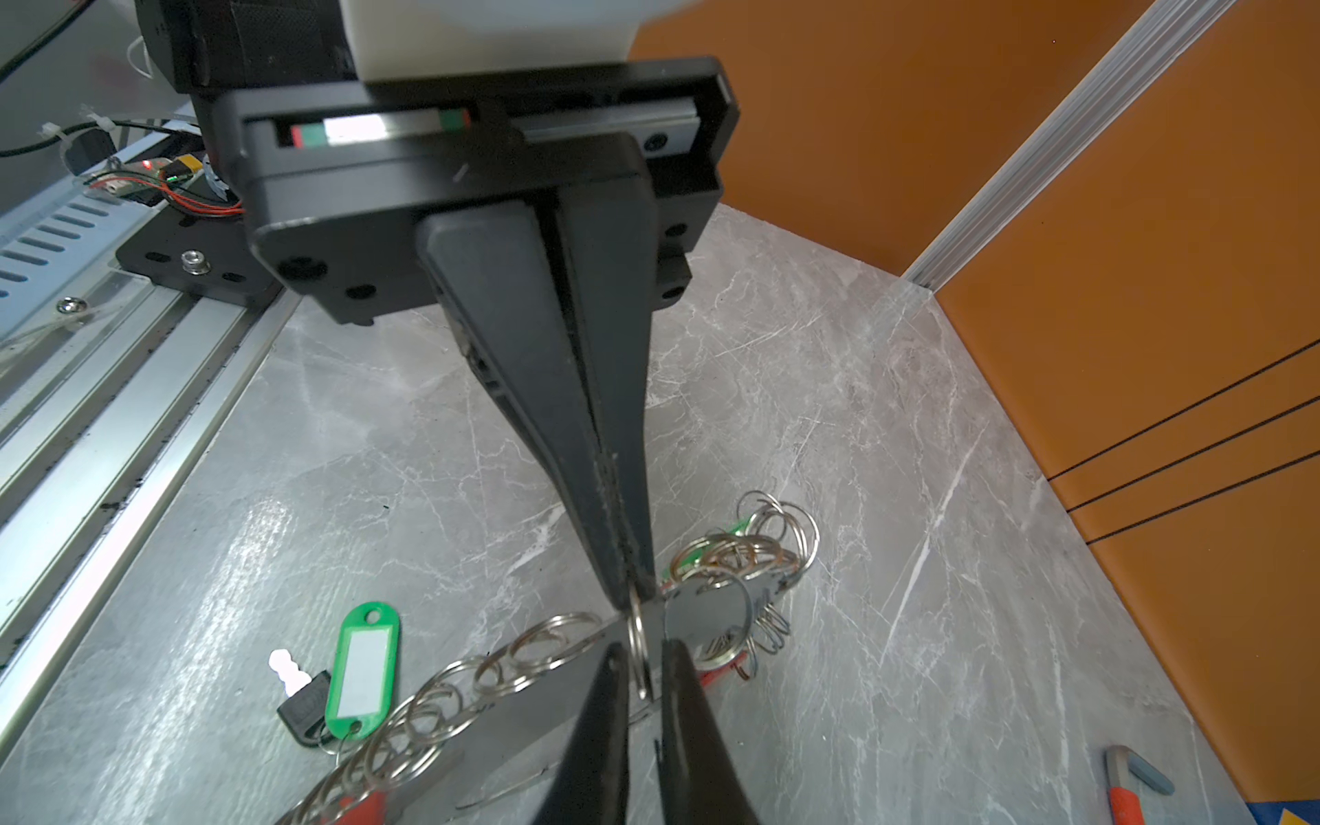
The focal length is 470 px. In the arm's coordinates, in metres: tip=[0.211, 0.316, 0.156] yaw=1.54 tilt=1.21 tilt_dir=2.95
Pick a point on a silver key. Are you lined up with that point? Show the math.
Silver key: pixel (282, 663)
Going straight down, the gripper lands at: (504, 748)
Error right in the image ≈ -0.092 m
Error up in the image ≈ 0.023 m
Image right, in the arm's axes = (cos(yaw), sin(yaw)) = (cos(1.54), sin(1.54)) = (0.031, 1.000)
Image up, in the arm's axes = (-sin(yaw), cos(yaw)) = (-1.000, 0.031)
Move = error right × image right + error up × image up = -0.092 × (0.031, 1.000) + 0.023 × (-1.000, 0.031) = (-0.026, -0.091) m
Goal = tip + move = (0.211, 0.316) + (-0.026, -0.091) = (0.185, 0.225) m
Length of the move = √((-0.026)² + (-0.091)²) = 0.095 m
Lined up (within 0.02 m)? 0.095 ≥ 0.02, so no
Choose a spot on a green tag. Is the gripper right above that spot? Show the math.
Green tag: pixel (359, 702)
Going straight down, the gripper lands at: (504, 748)
Error right in the image ≈ -0.059 m
Error up in the image ≈ 0.012 m
Image right, in the arm's axes = (cos(yaw), sin(yaw)) = (cos(1.54), sin(1.54)) = (0.031, 1.000)
Image up, in the arm's axes = (-sin(yaw), cos(yaw)) = (-1.000, 0.031)
Move = error right × image right + error up × image up = -0.059 × (0.031, 1.000) + 0.012 × (-1.000, 0.031) = (-0.014, -0.059) m
Goal = tip + move = (0.211, 0.316) + (-0.014, -0.059) = (0.197, 0.257) m
Length of the move = √((-0.014)² + (-0.059)²) = 0.061 m
Lined up (within 0.02 m)? 0.061 ≥ 0.02, so no
